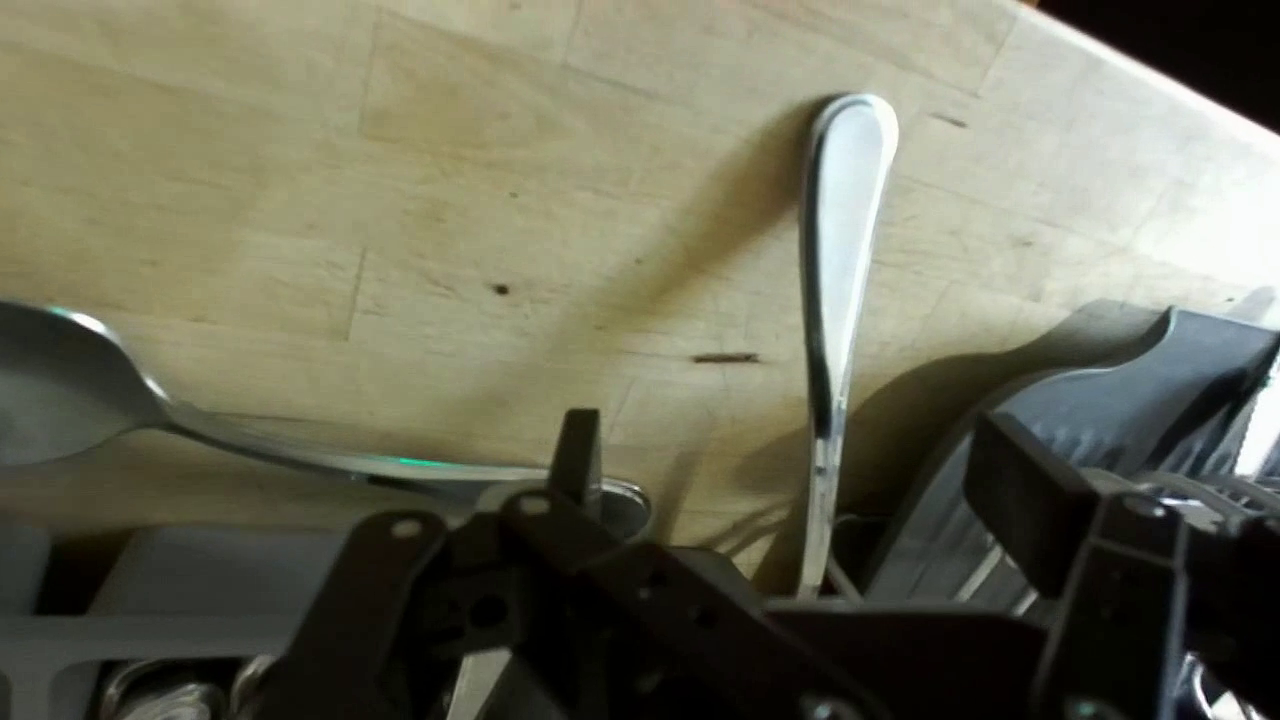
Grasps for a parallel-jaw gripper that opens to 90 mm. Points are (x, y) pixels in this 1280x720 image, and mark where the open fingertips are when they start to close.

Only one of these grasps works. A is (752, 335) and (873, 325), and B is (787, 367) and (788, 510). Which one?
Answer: A

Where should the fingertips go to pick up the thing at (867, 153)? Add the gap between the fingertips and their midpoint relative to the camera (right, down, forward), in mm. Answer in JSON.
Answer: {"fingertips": [[745, 337], [880, 324]], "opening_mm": 41, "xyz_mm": [45, -9, 194]}

